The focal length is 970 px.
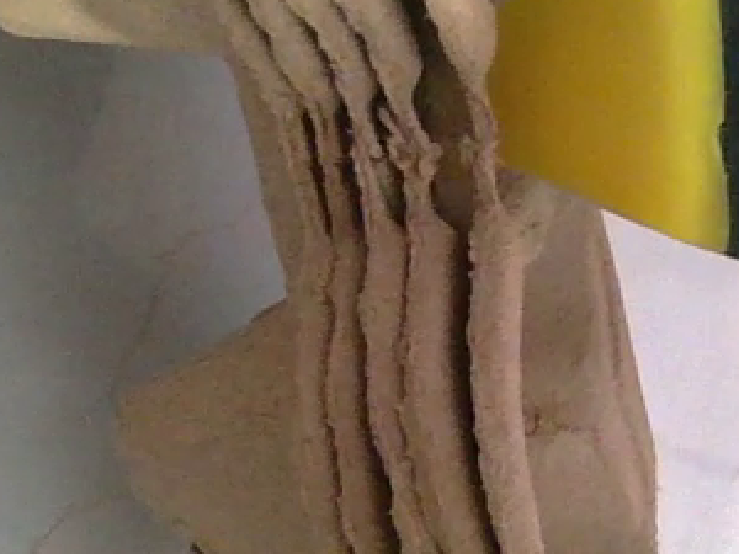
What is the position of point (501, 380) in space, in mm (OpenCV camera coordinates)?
(14, 11, 99)

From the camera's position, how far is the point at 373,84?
10.2cm

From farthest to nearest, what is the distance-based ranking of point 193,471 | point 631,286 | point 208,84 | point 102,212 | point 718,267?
point 718,267 > point 631,286 > point 208,84 > point 102,212 > point 193,471

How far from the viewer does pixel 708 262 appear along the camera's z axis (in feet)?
1.536

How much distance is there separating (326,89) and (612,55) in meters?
0.029

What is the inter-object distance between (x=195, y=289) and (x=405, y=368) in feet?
0.329

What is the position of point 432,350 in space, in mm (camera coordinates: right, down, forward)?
(7, 8, 100)

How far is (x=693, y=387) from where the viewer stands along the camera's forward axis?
17.31 inches

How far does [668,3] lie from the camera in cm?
9.2

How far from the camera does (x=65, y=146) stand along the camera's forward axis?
17.3 centimetres

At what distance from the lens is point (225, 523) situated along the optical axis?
0.135 meters

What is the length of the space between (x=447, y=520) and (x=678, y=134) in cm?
4.5

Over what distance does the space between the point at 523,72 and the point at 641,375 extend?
0.299 meters

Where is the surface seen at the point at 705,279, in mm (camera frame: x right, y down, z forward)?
(163, 1, 463)

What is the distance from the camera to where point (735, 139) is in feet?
0.301

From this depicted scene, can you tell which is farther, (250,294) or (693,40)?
(250,294)

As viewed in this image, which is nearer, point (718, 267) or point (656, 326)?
point (656, 326)

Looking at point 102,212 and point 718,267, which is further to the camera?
point 718,267

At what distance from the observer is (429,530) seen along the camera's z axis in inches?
3.97

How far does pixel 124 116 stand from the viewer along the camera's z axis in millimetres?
184

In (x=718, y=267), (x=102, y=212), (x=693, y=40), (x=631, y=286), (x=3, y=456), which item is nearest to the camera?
(x=693, y=40)
